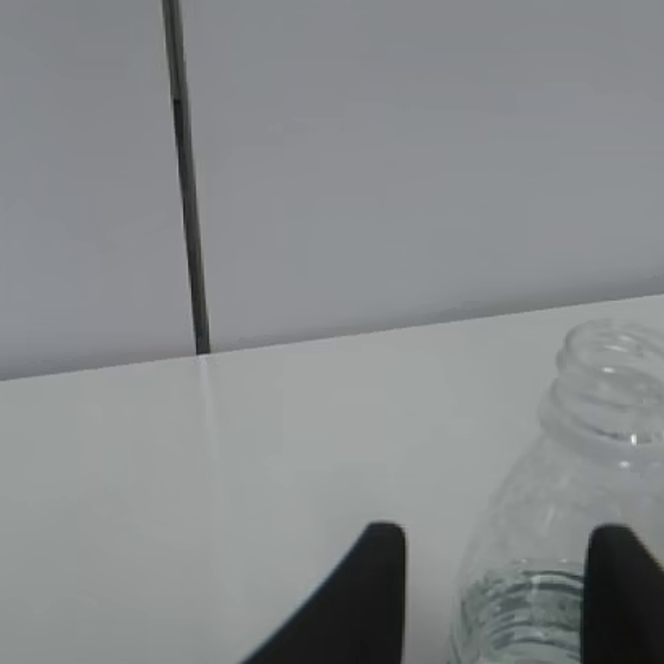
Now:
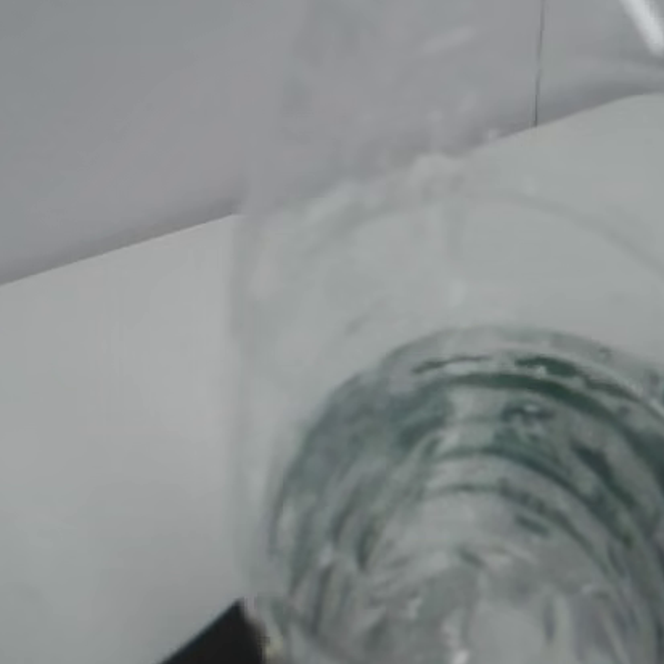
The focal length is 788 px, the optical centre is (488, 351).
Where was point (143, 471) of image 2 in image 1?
[387, 485]
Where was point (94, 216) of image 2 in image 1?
[369, 301]
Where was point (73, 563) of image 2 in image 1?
[338, 534]
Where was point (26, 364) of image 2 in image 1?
[313, 396]
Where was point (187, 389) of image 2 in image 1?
[420, 436]
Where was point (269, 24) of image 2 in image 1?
[522, 184]
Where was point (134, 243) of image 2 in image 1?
[389, 325]
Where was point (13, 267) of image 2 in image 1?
[308, 328]
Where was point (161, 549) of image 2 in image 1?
hidden
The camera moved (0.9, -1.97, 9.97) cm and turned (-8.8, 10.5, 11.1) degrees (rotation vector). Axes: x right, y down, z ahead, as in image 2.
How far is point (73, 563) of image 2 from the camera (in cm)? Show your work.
Same point in image 1: (338, 534)
Lens distortion: small
Without the rotation = (338, 534) rotated by (8.8, -10.5, -11.1) degrees = (216, 456)
Parallax in x = 216 - 73 = 143 px
Pixels from centre = 216 - 488 = -272 px
Depth = (focal length * move right - pixels from centre * move ahead) / parallax = (788 * 0.9 - (-272) * 9.97) / 143 = (709.2 - (-2711.84)) / 143 = 3421.04 / 143 = 23.9 cm
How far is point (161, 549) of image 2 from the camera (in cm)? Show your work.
Same point in image 1: hidden, so can't triangulate
Depth by eye ≈ 25.0 cm
